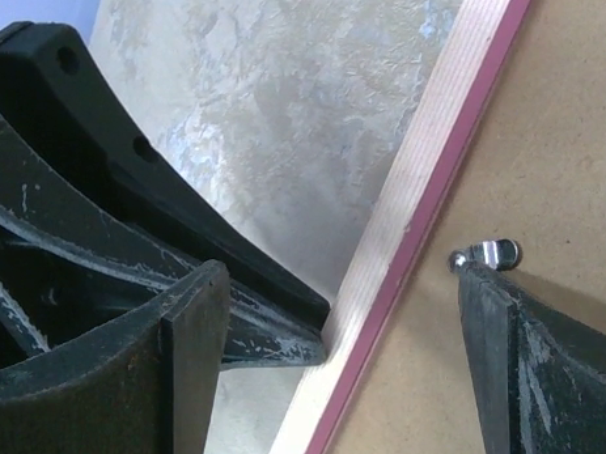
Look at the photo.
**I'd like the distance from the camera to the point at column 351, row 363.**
7.1 inches

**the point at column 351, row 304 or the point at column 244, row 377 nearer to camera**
The point at column 351, row 304

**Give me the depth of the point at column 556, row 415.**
3.1 inches

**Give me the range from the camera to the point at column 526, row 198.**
5.5 inches

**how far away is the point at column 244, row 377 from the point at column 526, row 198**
6.2 inches

